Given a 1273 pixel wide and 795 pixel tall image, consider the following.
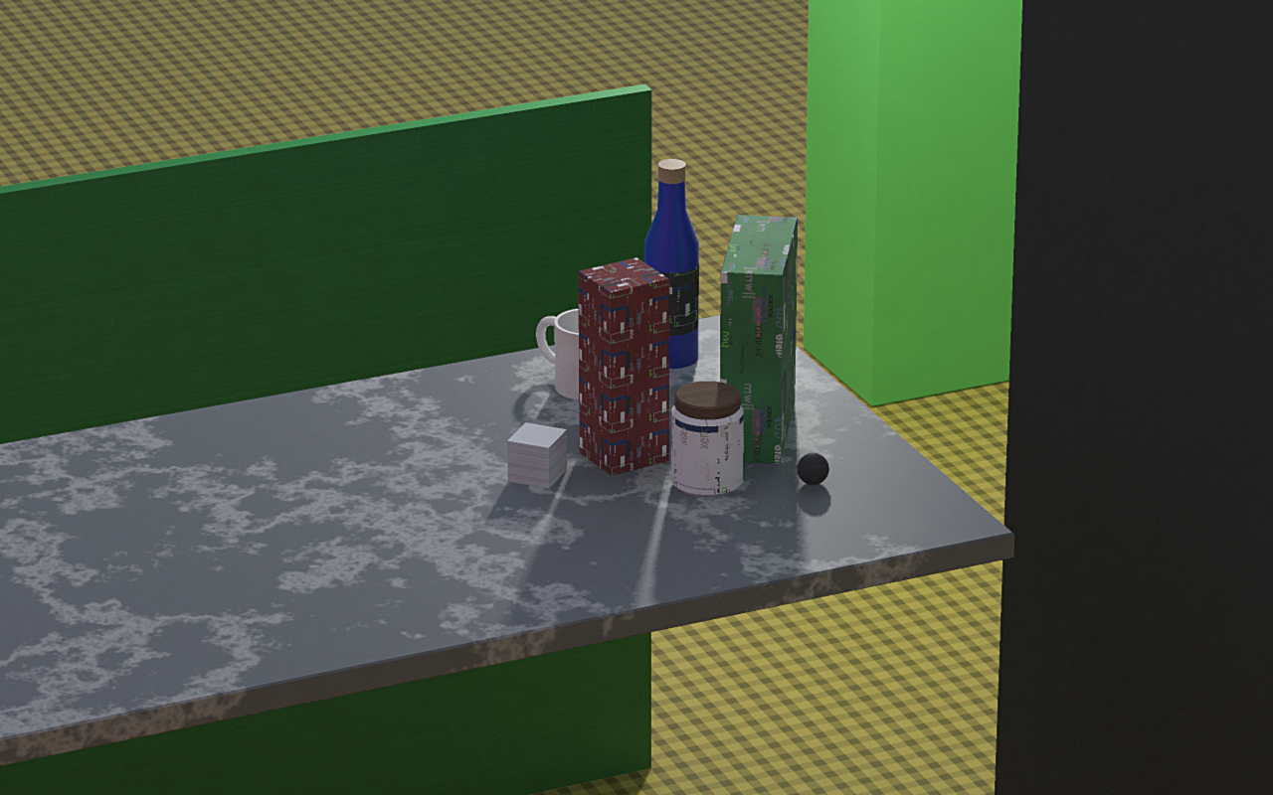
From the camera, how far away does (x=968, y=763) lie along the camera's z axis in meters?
5.909

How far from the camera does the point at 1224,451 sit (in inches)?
199.38

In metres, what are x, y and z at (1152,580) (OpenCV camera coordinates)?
(0.579, 0.206, 5.271)

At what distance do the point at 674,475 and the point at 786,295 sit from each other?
0.223m

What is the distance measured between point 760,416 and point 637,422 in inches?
5.09

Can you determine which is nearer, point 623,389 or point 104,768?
point 623,389

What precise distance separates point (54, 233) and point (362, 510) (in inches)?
25.15

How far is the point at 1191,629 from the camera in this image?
5204 millimetres

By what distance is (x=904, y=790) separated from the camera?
584.7cm

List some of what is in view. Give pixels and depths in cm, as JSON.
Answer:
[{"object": "box", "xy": [761, 329], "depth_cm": 488.7}, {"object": "block", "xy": [537, 455], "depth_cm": 488.5}]

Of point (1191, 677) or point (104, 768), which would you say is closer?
point (1191, 677)

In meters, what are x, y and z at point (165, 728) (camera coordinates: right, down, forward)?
(-0.449, 0.316, 4.477)

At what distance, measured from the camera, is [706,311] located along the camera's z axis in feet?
23.623

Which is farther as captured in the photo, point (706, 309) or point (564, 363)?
point (706, 309)

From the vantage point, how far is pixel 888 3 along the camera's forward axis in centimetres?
662.0

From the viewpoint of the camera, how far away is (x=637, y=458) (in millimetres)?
4932

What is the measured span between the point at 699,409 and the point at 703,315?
7.739ft

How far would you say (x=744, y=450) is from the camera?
4947mm
